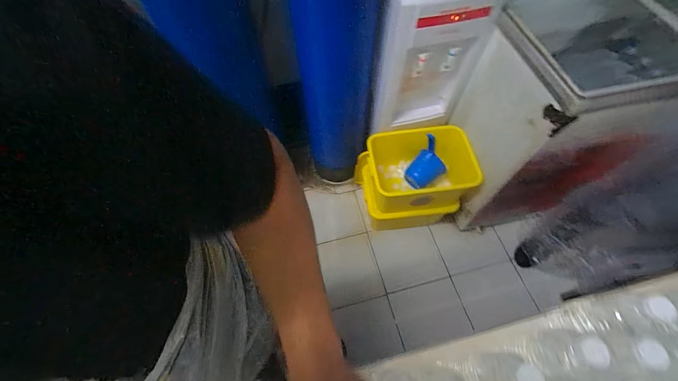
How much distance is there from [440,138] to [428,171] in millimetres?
150

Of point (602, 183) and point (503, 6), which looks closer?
point (503, 6)

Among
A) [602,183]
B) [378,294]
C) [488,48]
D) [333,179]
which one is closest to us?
[488,48]

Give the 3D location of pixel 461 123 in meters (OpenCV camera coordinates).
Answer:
(0.496, -0.271, 1.176)

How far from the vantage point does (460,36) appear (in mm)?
857

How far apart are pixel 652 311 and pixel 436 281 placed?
3.407 feet

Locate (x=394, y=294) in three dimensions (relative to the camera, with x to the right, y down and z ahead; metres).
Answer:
(0.260, 0.490, 1.365)

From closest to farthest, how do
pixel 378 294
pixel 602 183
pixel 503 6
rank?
pixel 503 6 < pixel 602 183 < pixel 378 294

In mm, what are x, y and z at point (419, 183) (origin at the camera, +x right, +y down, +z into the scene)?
(354, -33, 1286)

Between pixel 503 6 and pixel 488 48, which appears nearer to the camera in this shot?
pixel 503 6

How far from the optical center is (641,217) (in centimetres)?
94.2

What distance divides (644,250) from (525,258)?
43.3 centimetres

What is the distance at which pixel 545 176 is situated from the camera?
42.34 inches

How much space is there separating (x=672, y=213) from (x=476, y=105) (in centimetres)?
65.2

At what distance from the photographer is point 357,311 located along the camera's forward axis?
1333 millimetres

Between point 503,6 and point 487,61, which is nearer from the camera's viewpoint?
point 503,6

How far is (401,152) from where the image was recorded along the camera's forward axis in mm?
1281

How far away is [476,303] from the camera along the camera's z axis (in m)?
1.327

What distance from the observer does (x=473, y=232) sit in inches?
59.86

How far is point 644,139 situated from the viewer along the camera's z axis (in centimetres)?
84.8

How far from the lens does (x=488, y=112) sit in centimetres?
106.0

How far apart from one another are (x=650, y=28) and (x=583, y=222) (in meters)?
0.997

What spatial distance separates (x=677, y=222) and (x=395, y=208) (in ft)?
2.833
